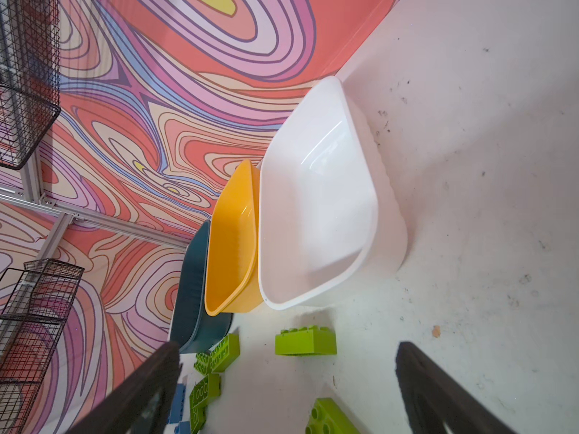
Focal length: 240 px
1. For this image, is the camera closer to point (533, 166) or not, when compared with point (377, 396)? Reply YES or NO.
YES
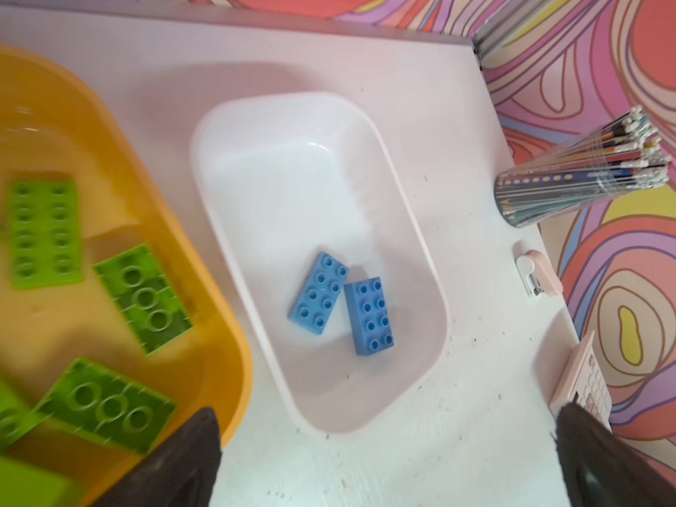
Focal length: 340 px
2. For this image, is the camera closer to point (673, 350) or not, when compared with point (197, 390)? Reply YES or NO.
NO
